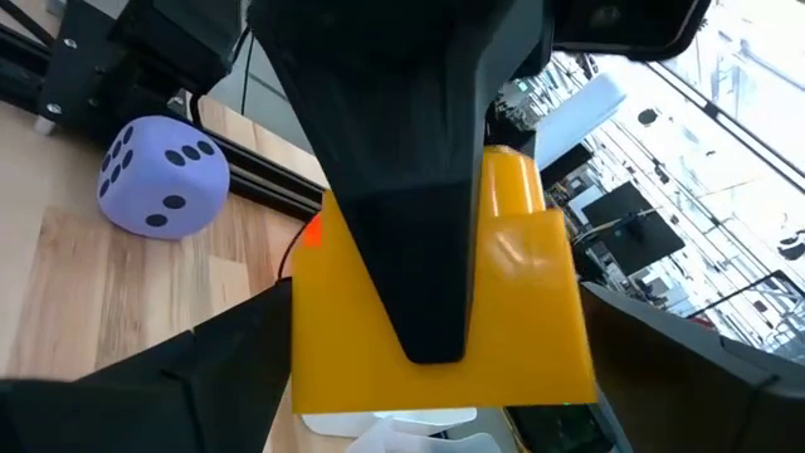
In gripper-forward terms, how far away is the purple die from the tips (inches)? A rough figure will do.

9

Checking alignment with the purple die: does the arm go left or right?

left

